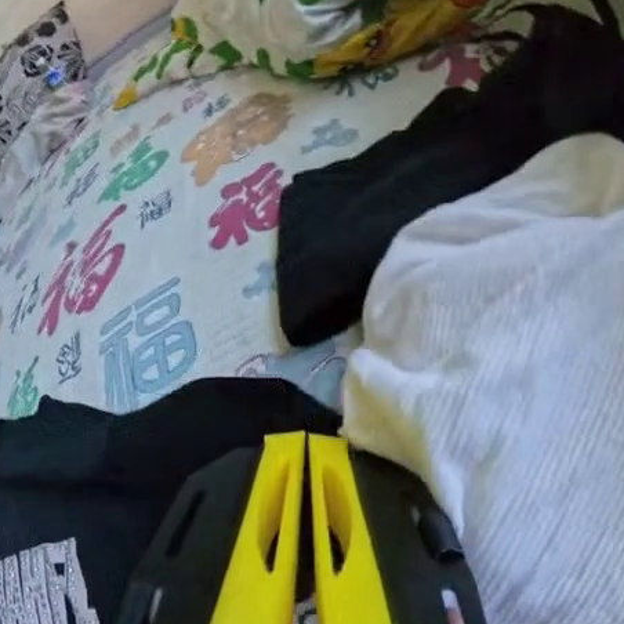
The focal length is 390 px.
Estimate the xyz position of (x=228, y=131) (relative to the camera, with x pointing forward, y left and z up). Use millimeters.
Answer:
(579, 121, 280)

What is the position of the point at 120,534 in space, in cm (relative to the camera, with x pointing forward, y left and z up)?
(29.6, 18.6, -19.7)

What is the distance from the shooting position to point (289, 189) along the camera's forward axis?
401mm

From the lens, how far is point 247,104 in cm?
60.5

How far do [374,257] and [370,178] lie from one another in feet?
0.39

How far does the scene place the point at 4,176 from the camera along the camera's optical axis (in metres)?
1.05

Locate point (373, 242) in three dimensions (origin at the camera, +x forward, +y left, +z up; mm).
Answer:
(282, -43, 51)

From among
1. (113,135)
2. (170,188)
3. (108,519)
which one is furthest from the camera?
(113,135)

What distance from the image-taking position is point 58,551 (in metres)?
0.32

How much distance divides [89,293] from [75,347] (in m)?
0.08

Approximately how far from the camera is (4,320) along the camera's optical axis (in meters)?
0.66

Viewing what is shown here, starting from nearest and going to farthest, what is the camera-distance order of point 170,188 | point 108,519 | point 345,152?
point 108,519, point 345,152, point 170,188

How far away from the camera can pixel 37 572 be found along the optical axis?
0.32 m

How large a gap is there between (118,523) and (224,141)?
1.719ft

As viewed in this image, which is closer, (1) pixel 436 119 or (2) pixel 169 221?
(1) pixel 436 119

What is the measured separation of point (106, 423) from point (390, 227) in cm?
32.8

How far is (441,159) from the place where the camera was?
1.023ft

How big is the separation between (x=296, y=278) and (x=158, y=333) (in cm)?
18.4

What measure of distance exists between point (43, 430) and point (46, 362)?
117mm

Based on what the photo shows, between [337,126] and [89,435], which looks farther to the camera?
[337,126]

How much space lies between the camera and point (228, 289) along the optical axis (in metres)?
0.40

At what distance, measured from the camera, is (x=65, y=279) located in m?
0.58

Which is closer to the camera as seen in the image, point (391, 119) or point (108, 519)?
point (108, 519)
